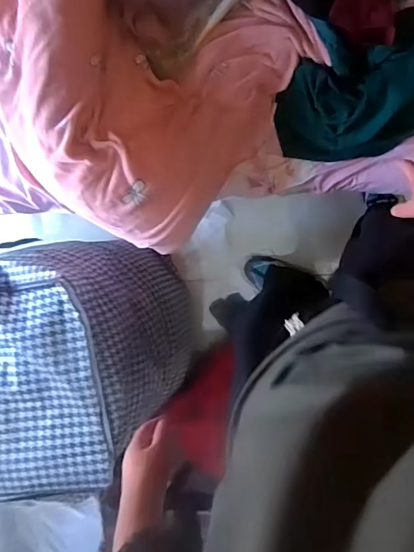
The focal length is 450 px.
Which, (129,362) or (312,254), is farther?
(312,254)

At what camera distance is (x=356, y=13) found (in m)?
0.79

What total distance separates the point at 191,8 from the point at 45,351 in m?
0.82

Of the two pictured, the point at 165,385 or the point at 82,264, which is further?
the point at 165,385

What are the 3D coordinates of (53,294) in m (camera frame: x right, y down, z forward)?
(-0.338, 0.026, 1.096)

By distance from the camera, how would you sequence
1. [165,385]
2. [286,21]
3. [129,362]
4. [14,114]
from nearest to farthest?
1. [286,21]
2. [14,114]
3. [129,362]
4. [165,385]

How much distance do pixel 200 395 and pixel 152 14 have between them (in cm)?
106.7

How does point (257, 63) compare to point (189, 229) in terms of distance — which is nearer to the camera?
point (257, 63)

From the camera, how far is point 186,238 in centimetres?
112.8

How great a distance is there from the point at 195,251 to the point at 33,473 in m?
0.75

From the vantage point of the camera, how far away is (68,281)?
1057 millimetres

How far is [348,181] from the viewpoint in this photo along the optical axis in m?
1.00

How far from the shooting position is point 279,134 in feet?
3.31

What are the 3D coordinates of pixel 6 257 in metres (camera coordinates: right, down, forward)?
(-0.476, -0.061, 1.173)

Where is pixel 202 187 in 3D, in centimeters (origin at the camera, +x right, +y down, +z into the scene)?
(-0.6, -21.2, 102.6)

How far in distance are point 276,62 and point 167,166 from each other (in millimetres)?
336

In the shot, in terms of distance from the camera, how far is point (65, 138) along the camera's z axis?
0.91m

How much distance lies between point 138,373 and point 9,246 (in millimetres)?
516

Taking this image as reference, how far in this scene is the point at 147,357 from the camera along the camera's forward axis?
1272mm

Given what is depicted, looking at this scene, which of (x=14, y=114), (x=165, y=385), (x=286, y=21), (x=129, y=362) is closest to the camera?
(x=286, y=21)

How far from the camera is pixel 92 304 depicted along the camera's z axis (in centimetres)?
109.9

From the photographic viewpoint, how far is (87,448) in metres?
1.13

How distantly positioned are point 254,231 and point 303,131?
1.681 feet
